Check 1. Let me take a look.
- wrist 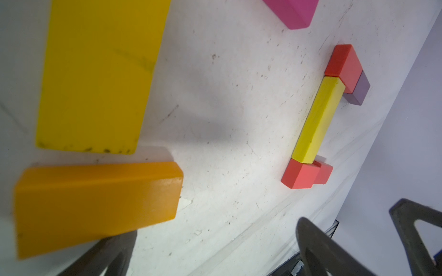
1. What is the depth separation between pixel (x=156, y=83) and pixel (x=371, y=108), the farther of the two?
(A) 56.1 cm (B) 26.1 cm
B
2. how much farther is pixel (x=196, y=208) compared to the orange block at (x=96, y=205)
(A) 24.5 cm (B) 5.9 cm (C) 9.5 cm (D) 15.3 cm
B
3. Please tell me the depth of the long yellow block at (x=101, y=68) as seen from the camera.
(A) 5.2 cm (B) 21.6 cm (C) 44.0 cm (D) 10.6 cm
A
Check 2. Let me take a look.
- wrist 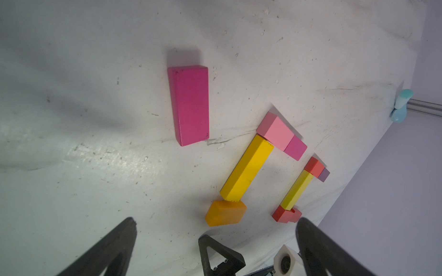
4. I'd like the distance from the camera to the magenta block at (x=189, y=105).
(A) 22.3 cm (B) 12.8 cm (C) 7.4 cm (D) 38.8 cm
B
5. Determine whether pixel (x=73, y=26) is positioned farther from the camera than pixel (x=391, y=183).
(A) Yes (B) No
B
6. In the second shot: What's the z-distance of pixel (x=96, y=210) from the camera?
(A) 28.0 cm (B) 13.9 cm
B
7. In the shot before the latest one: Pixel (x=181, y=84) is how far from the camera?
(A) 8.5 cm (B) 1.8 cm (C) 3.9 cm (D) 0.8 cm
A
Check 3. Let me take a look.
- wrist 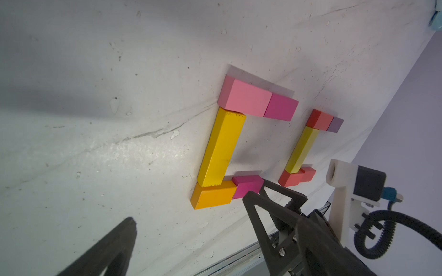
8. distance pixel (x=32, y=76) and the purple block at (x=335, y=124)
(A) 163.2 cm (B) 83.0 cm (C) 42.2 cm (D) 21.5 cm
C
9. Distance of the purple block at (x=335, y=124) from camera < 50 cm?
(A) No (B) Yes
B
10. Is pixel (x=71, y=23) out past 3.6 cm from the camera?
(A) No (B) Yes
B
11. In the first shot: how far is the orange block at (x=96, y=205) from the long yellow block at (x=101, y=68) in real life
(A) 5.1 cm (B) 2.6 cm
A
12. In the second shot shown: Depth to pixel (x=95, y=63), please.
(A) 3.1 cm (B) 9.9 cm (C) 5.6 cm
B
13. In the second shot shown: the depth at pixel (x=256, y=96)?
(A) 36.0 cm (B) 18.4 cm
B
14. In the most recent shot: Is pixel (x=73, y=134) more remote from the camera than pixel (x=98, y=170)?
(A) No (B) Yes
A
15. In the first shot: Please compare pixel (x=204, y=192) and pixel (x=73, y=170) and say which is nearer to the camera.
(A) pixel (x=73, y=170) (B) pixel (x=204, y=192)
A
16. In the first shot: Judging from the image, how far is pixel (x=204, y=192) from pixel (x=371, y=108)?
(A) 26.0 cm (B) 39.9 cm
B
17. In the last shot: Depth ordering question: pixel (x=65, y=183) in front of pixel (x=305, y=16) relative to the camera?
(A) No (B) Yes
B
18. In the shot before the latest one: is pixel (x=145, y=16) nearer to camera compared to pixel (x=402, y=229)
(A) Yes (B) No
A
